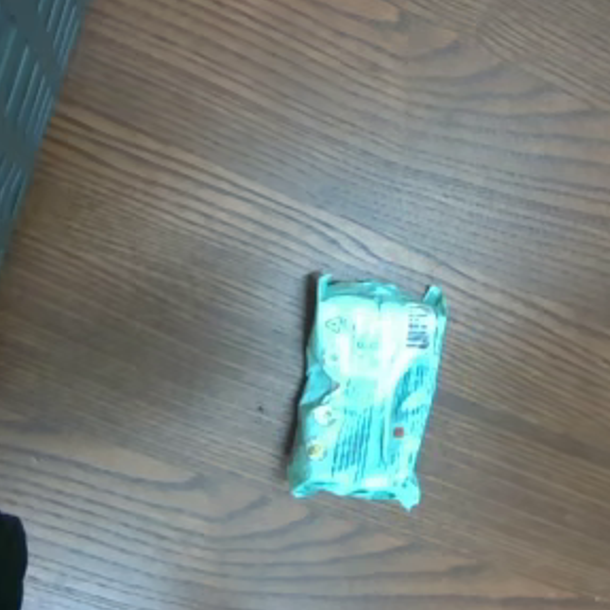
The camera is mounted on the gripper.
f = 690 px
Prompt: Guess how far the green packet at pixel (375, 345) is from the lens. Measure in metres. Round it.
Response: About 0.38 metres.

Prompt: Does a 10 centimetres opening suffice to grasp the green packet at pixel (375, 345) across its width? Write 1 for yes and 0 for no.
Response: 1

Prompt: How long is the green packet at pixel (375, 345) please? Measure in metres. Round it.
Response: About 0.12 metres.

